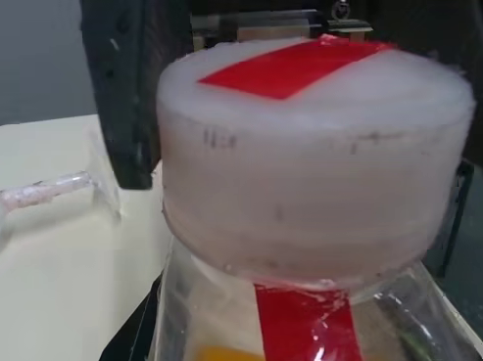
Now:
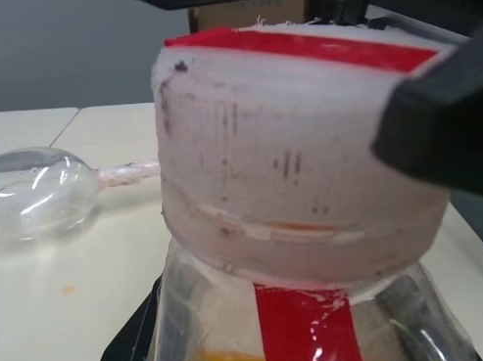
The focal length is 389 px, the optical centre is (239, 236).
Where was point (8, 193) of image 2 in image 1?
out of view
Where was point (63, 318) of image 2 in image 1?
out of view
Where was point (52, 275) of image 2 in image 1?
out of view
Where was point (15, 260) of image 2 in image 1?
out of view
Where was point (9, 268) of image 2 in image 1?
out of view
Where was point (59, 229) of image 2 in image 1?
out of view
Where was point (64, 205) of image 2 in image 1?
out of view
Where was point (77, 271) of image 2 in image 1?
out of view
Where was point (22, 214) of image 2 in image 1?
out of view
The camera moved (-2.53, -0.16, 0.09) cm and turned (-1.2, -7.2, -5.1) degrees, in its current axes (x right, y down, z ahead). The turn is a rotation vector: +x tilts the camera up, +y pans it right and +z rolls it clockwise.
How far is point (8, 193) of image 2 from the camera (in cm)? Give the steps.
Same point in image 1: out of view, so can't triangulate
Estimated depth ≈ 30.8 cm
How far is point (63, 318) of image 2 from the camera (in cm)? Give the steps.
Same point in image 1: out of view, so can't triangulate
Estimated depth ≈ 25.5 cm
